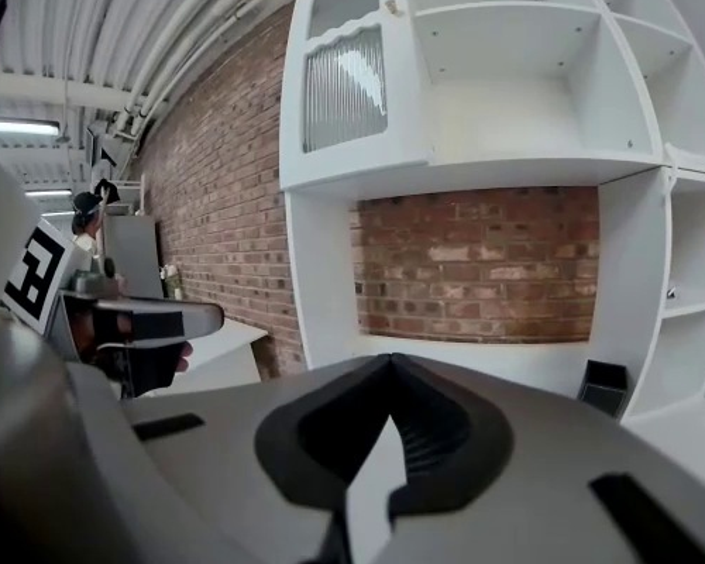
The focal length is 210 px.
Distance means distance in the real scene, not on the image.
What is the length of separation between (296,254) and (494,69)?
2.207ft

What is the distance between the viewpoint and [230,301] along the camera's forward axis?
1.218m

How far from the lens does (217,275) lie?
4.067 ft

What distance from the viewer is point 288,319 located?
98.6 centimetres

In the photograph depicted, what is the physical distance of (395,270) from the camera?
674 millimetres

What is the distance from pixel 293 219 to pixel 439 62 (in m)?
0.517

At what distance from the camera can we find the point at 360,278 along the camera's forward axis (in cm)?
74.5

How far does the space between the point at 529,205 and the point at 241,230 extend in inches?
47.22

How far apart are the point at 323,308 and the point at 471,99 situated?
67.2cm

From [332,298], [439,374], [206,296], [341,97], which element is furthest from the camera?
[206,296]

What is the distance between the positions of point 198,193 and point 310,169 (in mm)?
1319

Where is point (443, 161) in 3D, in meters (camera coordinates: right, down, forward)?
(0.133, -0.181, 0.268)

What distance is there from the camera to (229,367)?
88.8cm

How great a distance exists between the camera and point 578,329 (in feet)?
1.406

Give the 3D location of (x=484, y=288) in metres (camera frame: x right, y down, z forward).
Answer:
(0.383, 0.027, 0.552)

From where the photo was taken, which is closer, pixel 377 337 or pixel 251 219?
pixel 377 337

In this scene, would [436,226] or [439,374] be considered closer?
[439,374]

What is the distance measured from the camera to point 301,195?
1.466ft

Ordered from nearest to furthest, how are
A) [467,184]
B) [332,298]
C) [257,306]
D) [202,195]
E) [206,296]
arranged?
[467,184] → [332,298] → [257,306] → [202,195] → [206,296]

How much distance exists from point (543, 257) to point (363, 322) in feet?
2.061

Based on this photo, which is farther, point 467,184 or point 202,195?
point 202,195

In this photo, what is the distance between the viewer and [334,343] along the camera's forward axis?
590 millimetres

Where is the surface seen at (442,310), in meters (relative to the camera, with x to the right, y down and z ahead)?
(0.277, 0.096, 0.632)
